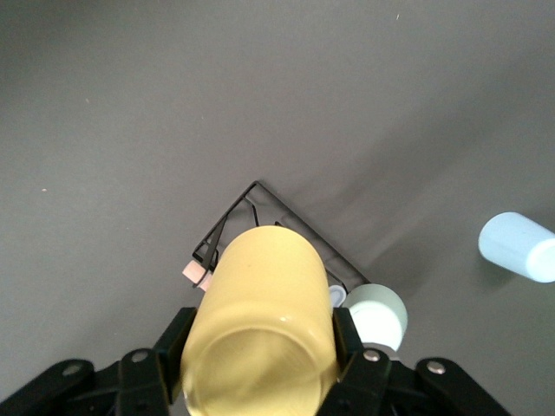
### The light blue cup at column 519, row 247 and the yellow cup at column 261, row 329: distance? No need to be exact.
Best guess: 0.41 metres.

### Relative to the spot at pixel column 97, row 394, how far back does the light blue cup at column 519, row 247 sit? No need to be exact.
0.30 metres.

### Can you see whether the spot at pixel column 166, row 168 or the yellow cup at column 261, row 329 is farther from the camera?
I think the spot at pixel column 166, row 168.

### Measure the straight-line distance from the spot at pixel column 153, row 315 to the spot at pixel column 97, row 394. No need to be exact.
~0.40 metres

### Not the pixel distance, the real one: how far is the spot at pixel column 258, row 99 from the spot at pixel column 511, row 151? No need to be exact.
Around 0.34 metres, point to point.

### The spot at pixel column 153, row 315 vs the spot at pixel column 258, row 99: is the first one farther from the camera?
yes

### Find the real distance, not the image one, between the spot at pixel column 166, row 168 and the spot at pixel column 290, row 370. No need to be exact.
Straight line: 0.35 metres.

